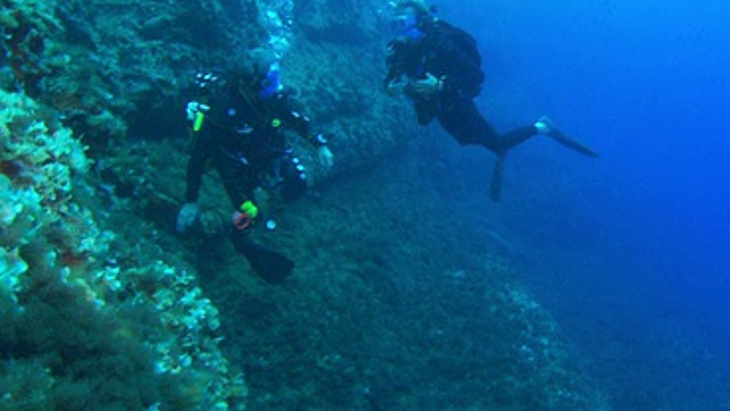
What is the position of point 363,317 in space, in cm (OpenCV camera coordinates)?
(-3, 149, 802)

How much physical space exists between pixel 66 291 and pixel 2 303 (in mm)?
411

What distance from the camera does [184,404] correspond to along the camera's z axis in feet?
12.7

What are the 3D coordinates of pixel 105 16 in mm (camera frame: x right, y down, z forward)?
(-3228, -2350, 7414)

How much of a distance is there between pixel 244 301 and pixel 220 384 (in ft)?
5.00

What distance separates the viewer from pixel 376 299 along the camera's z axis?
8529mm

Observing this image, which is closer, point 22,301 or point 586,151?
point 22,301

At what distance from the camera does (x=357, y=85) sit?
11913mm

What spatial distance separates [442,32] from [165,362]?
609cm

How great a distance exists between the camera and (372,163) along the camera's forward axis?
1148cm

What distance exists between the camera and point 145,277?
16.0ft

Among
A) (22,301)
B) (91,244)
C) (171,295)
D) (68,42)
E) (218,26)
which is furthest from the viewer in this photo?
(218,26)

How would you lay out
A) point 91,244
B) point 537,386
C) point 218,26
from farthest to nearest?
point 537,386 → point 218,26 → point 91,244

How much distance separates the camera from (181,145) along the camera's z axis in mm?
7030

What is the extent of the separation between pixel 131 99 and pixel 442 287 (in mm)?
5825

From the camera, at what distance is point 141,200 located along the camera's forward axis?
6169mm

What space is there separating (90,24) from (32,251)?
4464mm

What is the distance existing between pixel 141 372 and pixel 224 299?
307 cm

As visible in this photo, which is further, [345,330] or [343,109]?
[343,109]

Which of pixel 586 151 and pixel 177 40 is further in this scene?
pixel 586 151

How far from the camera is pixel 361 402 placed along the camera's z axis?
740cm

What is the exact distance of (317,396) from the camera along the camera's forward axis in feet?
22.8

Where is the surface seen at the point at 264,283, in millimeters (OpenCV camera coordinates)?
(-1175, 907, 6970)
